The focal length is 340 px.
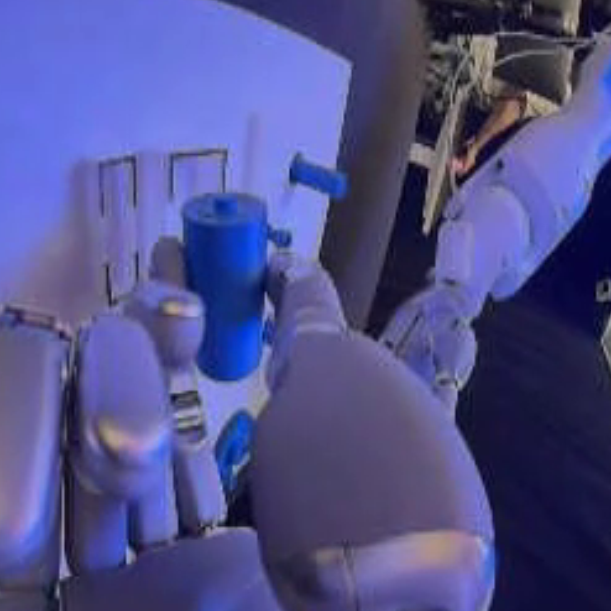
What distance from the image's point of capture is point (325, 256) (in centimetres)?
40.9

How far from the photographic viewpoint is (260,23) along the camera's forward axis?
0.189 metres

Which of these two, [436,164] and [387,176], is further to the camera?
[436,164]

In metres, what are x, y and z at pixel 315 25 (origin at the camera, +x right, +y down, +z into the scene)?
(0.016, -0.182, 0.243)

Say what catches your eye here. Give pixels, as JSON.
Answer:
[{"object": "upright blue cylinder", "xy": [228, 273]}]

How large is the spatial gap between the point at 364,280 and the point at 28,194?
1.961 feet

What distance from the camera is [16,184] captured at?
0.092 meters

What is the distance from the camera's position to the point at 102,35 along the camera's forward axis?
105 mm

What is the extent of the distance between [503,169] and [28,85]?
438 mm

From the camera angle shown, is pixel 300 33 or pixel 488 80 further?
pixel 488 80

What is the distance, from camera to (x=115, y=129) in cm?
12.6

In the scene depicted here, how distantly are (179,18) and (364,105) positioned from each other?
0.957 feet

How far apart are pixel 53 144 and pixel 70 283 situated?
5.2 centimetres

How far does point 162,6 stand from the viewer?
125 mm

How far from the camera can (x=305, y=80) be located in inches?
9.94

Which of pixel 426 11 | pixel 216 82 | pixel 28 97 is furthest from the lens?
pixel 426 11

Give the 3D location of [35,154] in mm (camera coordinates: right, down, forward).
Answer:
(-101, -50, 96)

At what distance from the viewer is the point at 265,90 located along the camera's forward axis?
0.700 ft
